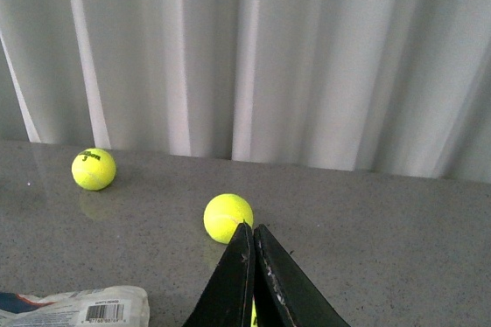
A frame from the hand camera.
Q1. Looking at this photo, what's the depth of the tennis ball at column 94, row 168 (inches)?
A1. 21.7 inches, roughly.

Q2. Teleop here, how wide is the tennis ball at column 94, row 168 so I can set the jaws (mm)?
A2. Probably around 68 millimeters.

